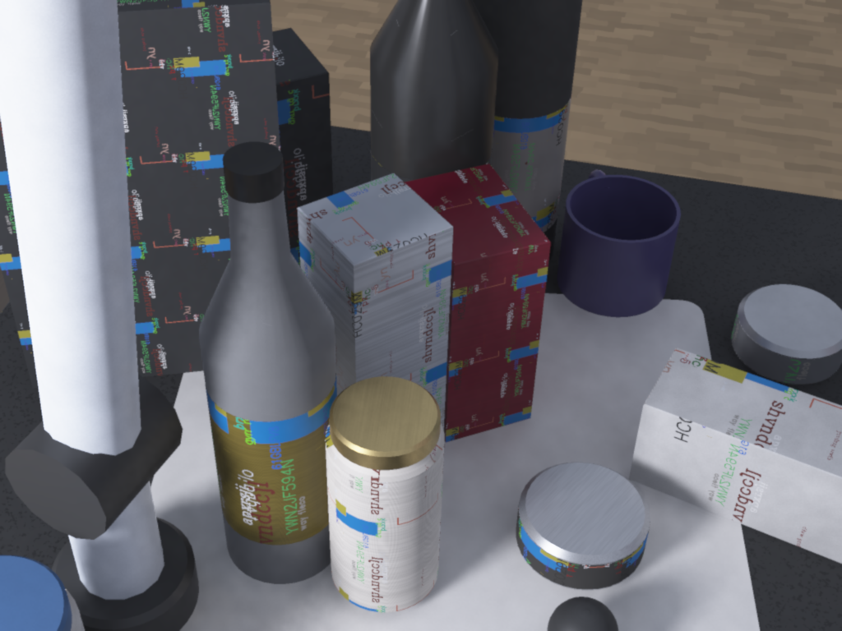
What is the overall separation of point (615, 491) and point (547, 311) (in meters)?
0.223

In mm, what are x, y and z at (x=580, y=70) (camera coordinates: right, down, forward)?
(397, -612, 3073)

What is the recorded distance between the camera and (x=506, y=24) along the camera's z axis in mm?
872

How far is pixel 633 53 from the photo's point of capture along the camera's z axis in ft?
10.303

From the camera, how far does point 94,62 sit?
0.491 metres

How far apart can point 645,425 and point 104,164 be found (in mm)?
432

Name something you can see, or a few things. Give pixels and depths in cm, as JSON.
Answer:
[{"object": "mug", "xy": [613, 263], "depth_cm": 95.4}, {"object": "bottle", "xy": [268, 382], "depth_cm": 66.9}]

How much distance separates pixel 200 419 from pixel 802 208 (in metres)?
0.573

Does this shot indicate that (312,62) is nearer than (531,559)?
No

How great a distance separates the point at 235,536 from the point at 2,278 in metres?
1.632

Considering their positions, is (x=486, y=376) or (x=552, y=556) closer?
(x=552, y=556)

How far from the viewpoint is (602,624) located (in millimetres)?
723

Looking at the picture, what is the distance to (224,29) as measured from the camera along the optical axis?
0.750 m

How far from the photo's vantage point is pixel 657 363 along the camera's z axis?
950mm

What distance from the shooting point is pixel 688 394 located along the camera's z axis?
2.684 feet

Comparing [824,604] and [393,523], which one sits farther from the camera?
[824,604]

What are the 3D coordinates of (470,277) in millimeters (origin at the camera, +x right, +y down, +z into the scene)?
(32, -24, 786)

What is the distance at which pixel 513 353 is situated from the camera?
849mm
